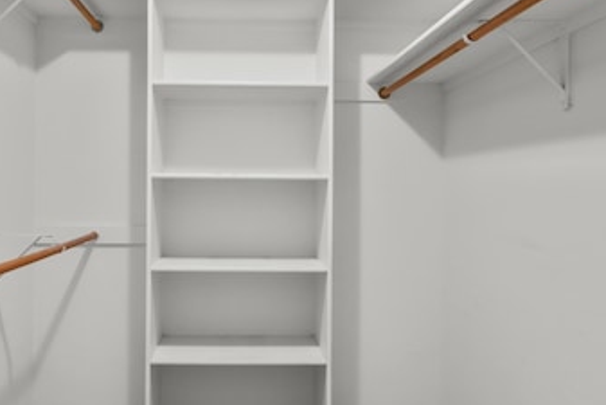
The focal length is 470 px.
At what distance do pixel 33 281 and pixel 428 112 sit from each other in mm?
2146

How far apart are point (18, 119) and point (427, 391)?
7.80 ft

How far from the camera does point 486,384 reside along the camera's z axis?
2077 mm

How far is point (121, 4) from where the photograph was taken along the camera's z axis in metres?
2.06

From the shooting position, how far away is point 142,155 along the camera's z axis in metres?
2.30

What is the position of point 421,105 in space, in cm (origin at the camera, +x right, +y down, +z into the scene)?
(58, -49, 247)

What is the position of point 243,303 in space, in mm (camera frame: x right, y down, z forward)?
(-309, 497, 2344)

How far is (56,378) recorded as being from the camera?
224cm

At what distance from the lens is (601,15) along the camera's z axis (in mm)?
1452

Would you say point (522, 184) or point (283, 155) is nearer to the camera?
point (522, 184)

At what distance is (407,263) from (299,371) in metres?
0.77

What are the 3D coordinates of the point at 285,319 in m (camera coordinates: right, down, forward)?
(-0.11, 0.58, 2.37)

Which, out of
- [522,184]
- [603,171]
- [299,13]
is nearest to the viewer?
[603,171]

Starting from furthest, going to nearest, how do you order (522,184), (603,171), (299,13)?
1. (299,13)
2. (522,184)
3. (603,171)

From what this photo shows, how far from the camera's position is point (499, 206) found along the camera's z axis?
6.58 feet

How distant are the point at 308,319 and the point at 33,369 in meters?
1.38

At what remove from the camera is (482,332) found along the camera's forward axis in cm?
212

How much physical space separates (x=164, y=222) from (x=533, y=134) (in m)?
1.60

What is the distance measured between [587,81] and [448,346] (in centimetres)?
142

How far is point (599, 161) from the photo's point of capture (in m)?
1.46

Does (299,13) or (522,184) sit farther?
(299,13)

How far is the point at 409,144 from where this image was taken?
2476 millimetres

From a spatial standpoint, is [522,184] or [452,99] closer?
[522,184]
